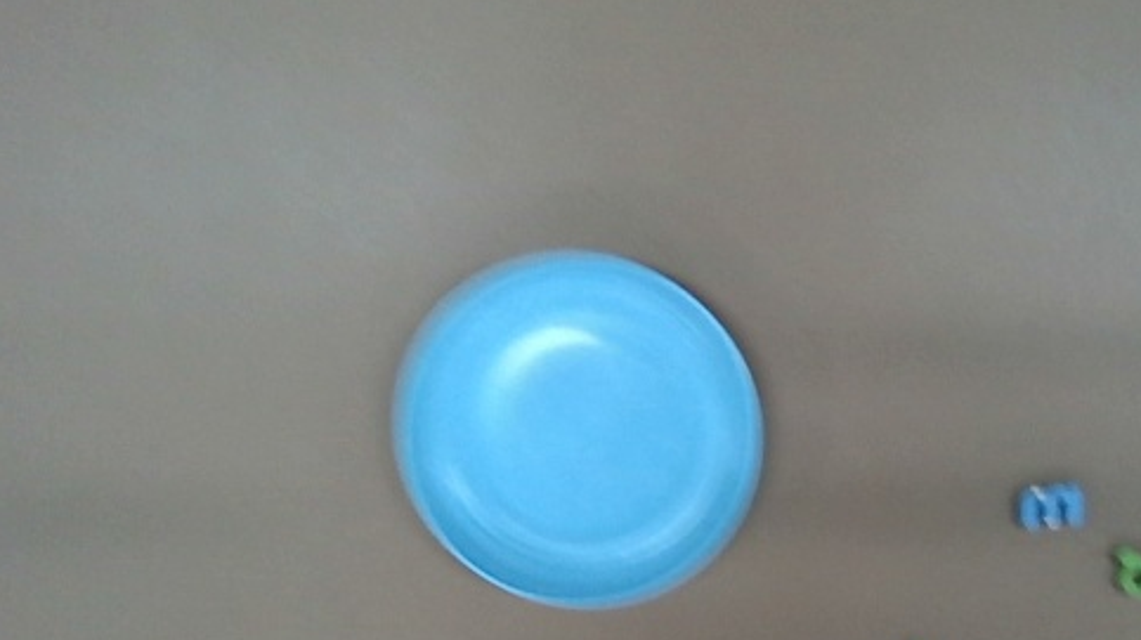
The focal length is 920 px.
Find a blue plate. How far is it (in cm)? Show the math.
Location: (579, 428)
Opposite edges: (393, 429), (764, 429)
Size in the image = 764 - 393 = 371 px
Real size ≈ 20.5 cm
Depth = focal length * real size / size in the image = 920 * 20.5 / 371 = 50.8 cm
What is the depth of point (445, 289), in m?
0.515
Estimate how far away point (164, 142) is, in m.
0.490
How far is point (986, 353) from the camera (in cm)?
54.2
